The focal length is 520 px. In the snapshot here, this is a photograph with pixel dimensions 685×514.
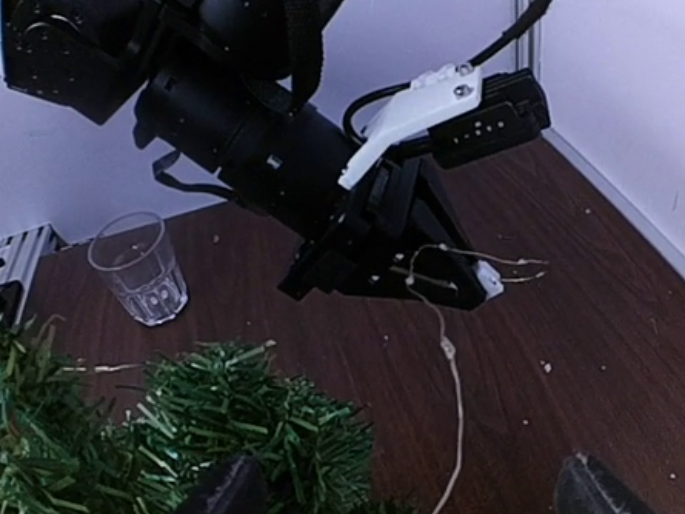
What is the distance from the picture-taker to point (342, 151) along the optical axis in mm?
243

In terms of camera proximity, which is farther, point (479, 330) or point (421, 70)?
point (421, 70)

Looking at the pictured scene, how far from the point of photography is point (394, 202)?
0.24m

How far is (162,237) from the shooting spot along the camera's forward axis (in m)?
0.47

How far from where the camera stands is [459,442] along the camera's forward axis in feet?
1.22

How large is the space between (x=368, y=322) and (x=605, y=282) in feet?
0.75

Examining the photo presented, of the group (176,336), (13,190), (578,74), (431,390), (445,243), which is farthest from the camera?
(13,190)

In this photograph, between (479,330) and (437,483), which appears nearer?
(437,483)

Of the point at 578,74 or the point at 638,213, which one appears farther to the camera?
the point at 578,74

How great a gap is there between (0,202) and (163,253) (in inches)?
15.00

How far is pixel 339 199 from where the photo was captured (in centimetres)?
24.2

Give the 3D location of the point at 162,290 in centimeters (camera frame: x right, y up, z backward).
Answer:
(-17.8, -3.4, -49.6)

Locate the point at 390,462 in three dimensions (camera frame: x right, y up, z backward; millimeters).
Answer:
(33, -155, -371)

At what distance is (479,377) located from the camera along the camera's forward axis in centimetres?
41.0

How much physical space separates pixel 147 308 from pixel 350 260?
329 mm

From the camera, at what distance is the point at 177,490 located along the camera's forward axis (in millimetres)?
130

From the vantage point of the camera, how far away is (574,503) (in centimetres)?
8.5

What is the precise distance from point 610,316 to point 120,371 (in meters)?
0.46

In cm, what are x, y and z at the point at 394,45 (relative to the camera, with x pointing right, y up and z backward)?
(6.4, 27.2, -63.1)

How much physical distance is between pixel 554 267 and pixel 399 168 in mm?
292

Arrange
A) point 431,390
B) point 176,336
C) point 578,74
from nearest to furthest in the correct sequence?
point 431,390 < point 176,336 < point 578,74

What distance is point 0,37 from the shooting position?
20.2 cm

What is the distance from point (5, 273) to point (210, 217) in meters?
0.31
